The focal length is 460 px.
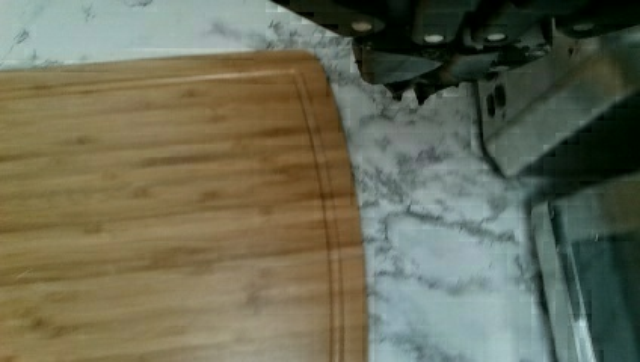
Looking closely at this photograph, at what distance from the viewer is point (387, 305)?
0.34 metres

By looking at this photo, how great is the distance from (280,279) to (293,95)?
141mm

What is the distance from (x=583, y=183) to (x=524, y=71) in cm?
14.0

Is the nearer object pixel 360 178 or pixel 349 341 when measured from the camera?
pixel 349 341

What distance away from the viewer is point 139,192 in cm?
33.6

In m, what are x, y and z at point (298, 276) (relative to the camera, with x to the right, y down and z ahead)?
(-0.020, 0.071, 0.328)

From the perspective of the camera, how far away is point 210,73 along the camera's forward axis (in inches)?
14.31

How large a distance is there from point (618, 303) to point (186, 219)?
30.0cm

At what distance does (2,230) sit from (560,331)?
0.39 metres

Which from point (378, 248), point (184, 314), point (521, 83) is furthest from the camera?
point (378, 248)

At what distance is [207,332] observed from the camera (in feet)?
1.03

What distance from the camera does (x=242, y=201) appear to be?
1.114ft

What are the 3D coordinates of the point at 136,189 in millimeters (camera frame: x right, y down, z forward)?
(-137, 9, 336)

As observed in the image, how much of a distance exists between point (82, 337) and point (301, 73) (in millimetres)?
243

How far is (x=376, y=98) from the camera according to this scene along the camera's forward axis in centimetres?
38.8

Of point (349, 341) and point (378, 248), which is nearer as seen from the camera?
point (349, 341)

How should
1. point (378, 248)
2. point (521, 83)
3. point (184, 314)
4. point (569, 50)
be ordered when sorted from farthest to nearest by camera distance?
point (378, 248)
point (184, 314)
point (521, 83)
point (569, 50)

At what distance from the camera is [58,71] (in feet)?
1.17

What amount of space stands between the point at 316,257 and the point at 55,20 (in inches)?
11.50

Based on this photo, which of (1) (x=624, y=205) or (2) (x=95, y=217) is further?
(2) (x=95, y=217)

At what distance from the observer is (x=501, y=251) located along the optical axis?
36.0cm

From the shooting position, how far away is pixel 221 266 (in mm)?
326

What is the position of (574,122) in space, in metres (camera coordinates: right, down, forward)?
(0.138, -0.030, 0.261)
